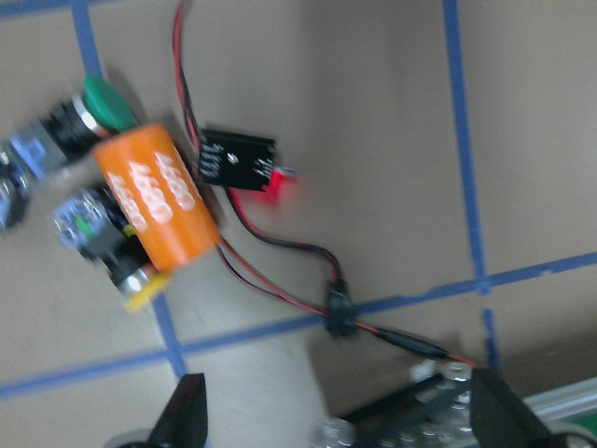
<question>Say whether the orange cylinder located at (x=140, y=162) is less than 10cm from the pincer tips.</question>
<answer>no</answer>
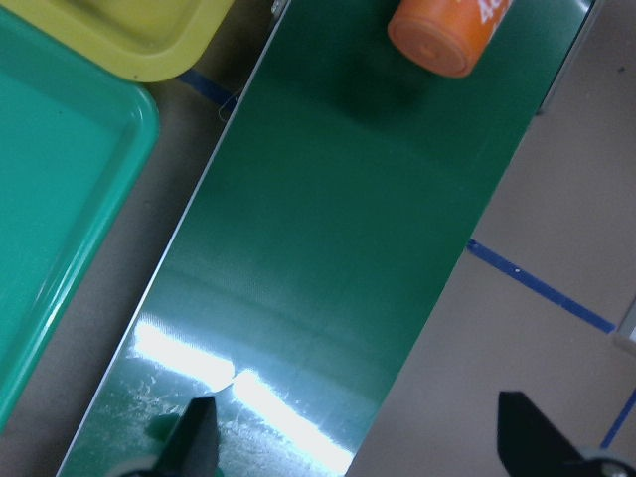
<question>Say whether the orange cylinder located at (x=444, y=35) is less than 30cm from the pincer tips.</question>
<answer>yes</answer>
